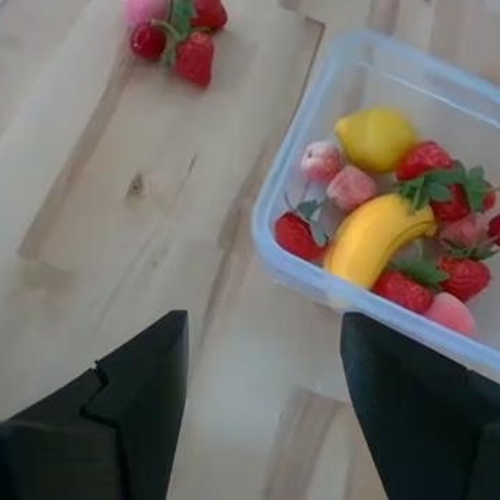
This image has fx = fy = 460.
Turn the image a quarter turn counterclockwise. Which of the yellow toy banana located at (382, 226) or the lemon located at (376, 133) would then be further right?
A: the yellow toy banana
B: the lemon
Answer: A
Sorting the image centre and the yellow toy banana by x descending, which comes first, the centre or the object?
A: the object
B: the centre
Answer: A
